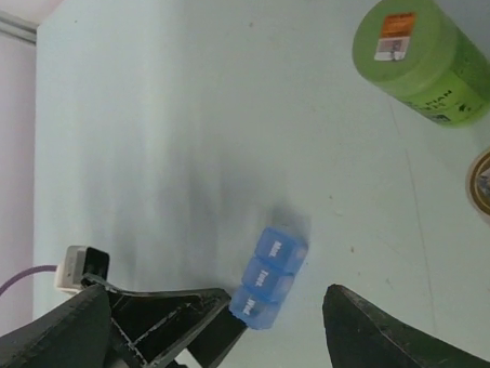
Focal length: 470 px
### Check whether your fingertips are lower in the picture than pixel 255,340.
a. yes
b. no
b

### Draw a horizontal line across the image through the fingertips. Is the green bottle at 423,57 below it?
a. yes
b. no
b

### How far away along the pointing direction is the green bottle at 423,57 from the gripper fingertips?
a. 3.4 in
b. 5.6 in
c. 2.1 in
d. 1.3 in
b

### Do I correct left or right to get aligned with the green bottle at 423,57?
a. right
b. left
a

